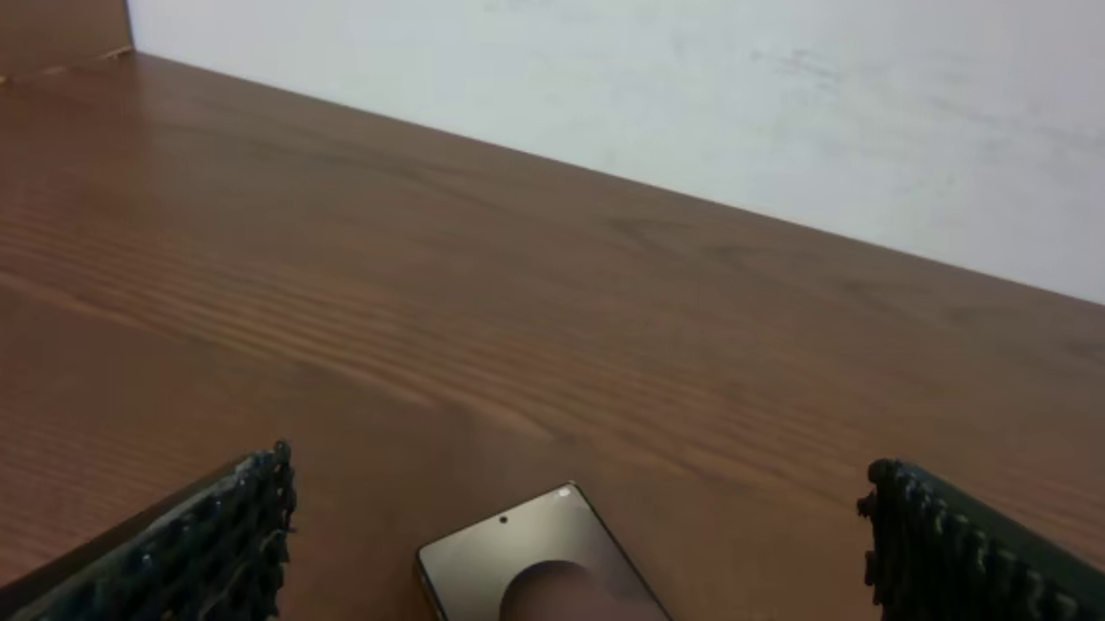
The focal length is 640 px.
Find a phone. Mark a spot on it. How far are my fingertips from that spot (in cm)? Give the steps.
Where the fingertips would meet: at (588, 495), depth ≈ 9.5 cm
Phone: at (535, 565), depth ≈ 25.2 cm
Forward = object depth − fingertip depth = 25.2 − 9.5 = 15.7 cm
Right of the fingertips ≈ -2.2 cm
Down from the fingertips ≈ 8.3 cm
Total distance = √(forward² + right² + down²) = √(15.7² + (-2.2)² + 8.3²) = 17.9 cm
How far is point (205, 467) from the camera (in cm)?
26.5
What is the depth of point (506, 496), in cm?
28.7
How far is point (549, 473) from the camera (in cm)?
30.3
